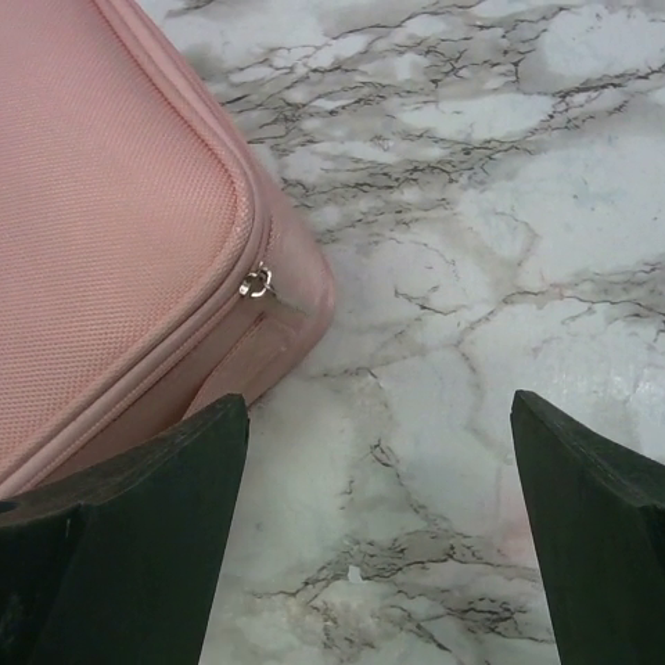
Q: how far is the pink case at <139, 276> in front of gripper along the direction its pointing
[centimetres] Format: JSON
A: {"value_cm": 4}
